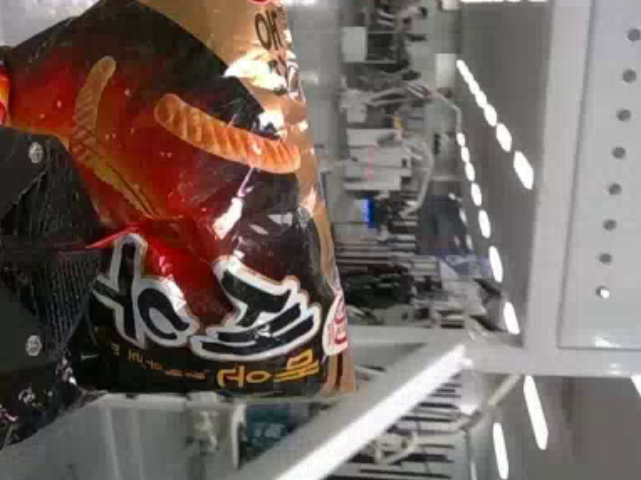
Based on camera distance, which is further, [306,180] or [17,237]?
[306,180]

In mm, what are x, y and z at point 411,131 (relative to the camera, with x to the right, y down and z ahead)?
(851, -1012, 6183)

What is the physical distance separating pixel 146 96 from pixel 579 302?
219 millimetres

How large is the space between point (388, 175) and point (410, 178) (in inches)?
8.38

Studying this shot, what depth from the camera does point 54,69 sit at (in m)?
0.20

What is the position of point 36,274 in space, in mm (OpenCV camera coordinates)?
(-64, 8, 149)

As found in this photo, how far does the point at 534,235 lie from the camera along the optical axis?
299mm

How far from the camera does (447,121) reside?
616.1 centimetres

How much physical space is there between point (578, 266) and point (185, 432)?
10.346 feet

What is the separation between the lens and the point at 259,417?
69.44 inches

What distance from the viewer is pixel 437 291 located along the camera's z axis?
3892 millimetres

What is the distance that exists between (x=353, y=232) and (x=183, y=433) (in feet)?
11.23

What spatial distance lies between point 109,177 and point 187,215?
26 millimetres

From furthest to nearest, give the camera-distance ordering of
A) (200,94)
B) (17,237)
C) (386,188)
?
(386,188) > (200,94) > (17,237)

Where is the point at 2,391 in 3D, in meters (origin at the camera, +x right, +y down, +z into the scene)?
(-0.098, 0.047, 0.202)

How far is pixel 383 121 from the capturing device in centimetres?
617.6

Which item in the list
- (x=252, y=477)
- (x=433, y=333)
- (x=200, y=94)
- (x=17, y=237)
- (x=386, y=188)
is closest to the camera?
(x=17, y=237)

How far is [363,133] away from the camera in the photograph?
6.14m

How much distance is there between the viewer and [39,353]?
0.15 m

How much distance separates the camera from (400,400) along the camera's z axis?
28.6cm

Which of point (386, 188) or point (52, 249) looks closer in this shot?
point (52, 249)

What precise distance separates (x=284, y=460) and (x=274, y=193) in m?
0.10

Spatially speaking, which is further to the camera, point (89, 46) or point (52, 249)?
point (89, 46)
